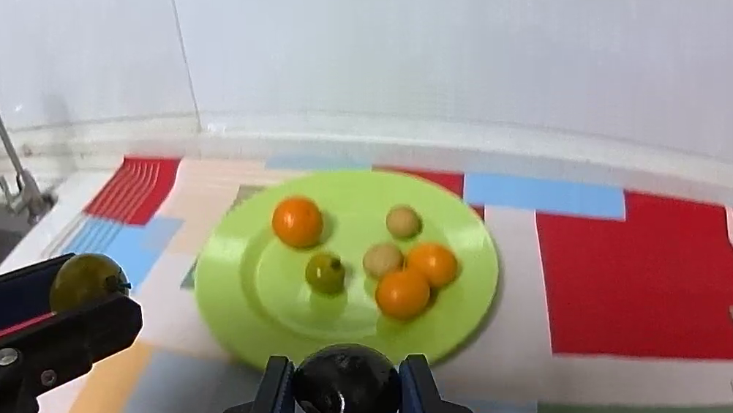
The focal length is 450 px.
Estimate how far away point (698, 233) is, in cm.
32.6
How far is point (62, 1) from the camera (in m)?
0.371
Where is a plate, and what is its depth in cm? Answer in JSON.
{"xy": [464, 294], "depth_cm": 29.1}
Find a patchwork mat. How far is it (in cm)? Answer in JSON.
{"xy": [633, 279], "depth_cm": 30.4}
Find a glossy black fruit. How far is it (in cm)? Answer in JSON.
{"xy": [348, 399], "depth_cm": 10.6}
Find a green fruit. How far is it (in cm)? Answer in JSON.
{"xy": [83, 279], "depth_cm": 12.4}
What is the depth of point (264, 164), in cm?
43.3
